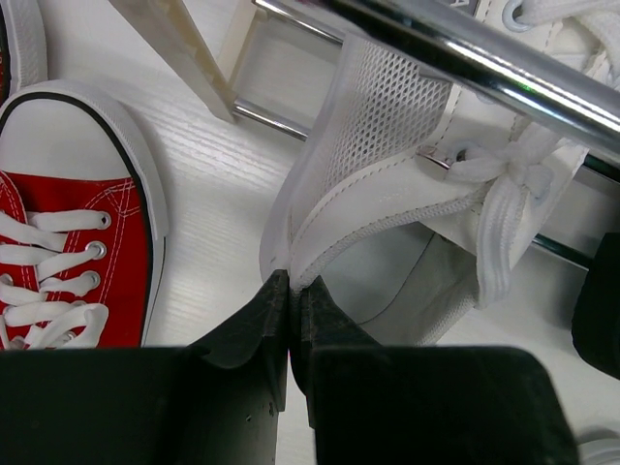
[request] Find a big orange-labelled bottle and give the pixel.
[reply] I don't see a big orange-labelled bottle.
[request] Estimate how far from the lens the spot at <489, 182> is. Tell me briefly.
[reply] Close to 10.7 cm.
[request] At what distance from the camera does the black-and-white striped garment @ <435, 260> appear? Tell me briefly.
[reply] I can't answer that: there isn't a black-and-white striped garment in the photo.
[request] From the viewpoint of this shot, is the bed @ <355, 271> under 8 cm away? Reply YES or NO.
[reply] There isn't a bed in this view.
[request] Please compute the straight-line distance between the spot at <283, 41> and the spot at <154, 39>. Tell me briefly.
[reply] That's roughly 13.3 cm.
